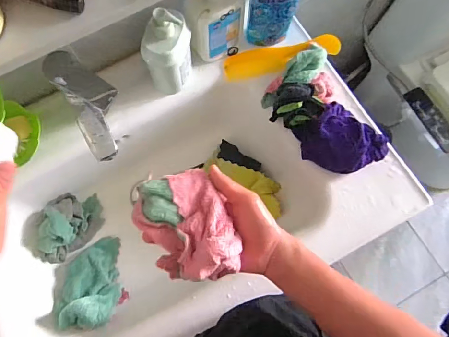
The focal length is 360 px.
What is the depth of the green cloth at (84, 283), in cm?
61.4
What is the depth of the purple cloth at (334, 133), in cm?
56.4
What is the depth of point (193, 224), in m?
0.386
